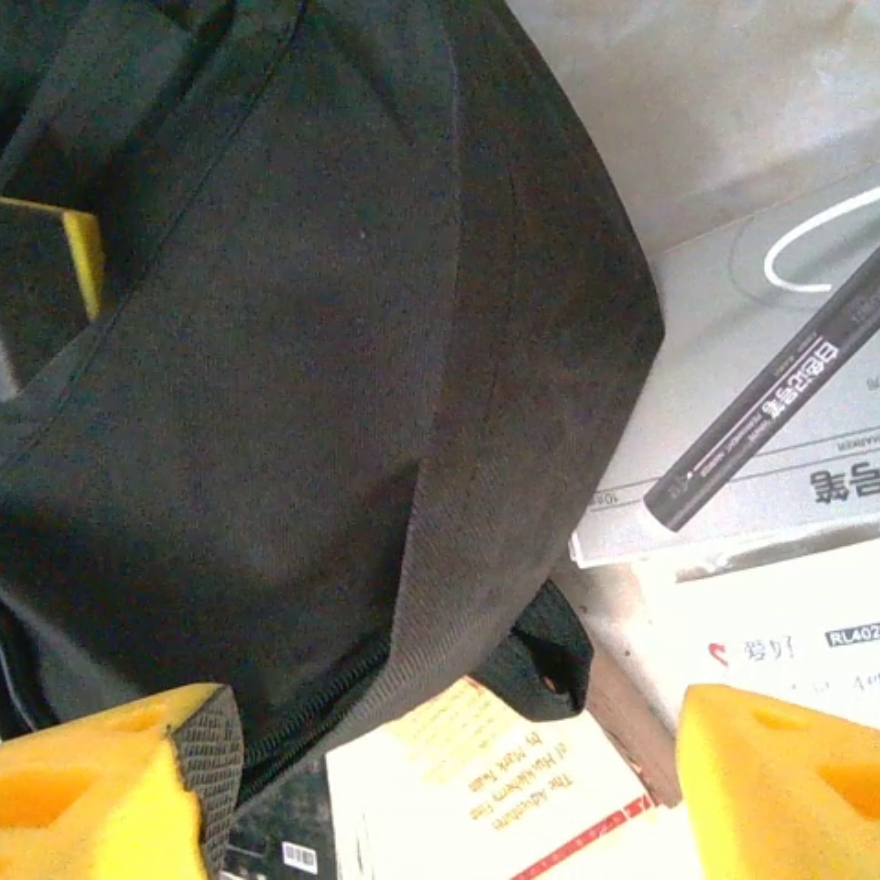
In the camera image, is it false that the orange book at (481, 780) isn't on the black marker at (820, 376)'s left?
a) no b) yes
b
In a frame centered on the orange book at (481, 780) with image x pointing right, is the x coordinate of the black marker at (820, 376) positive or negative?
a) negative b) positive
b
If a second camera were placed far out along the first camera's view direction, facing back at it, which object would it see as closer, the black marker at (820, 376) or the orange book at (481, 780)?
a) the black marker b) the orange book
b
